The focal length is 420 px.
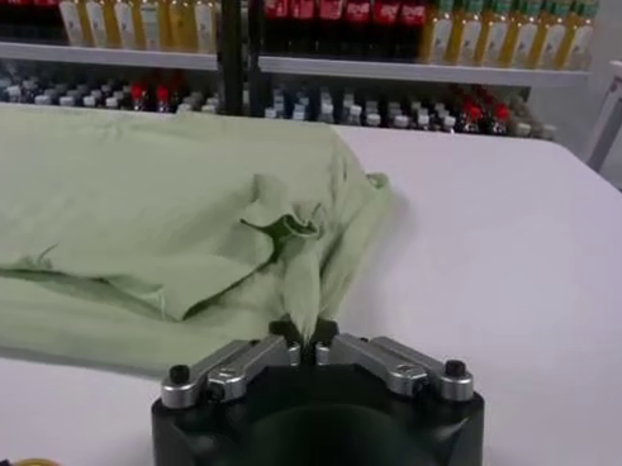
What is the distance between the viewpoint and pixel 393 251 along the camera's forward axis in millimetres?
291

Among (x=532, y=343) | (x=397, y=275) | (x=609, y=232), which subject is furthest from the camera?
(x=609, y=232)

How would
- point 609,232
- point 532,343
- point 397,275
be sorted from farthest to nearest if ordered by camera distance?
point 609,232, point 397,275, point 532,343

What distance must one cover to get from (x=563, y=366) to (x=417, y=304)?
80 mm

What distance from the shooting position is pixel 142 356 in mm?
235

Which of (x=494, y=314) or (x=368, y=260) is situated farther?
(x=368, y=260)

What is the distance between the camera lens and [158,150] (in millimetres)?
373

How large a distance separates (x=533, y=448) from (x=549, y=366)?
0.170 feet

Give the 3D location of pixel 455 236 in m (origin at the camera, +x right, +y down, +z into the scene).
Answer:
(0.105, 0.002, 0.311)

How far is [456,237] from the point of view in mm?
310

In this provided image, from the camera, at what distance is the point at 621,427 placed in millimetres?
200

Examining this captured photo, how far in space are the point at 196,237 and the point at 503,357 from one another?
0.649ft

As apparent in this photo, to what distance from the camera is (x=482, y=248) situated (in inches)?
11.85

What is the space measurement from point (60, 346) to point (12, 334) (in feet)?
0.102

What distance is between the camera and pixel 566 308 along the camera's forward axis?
0.855ft

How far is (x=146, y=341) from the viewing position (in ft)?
0.776

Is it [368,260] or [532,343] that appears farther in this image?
[368,260]

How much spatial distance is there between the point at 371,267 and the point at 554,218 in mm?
170

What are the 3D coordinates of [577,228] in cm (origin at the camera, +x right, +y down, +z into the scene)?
(20.6, -0.3, 33.3)

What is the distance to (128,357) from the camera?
0.236m

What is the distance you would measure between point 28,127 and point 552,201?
19.00 inches

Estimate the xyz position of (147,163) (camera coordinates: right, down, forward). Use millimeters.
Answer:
(-139, -59, 352)
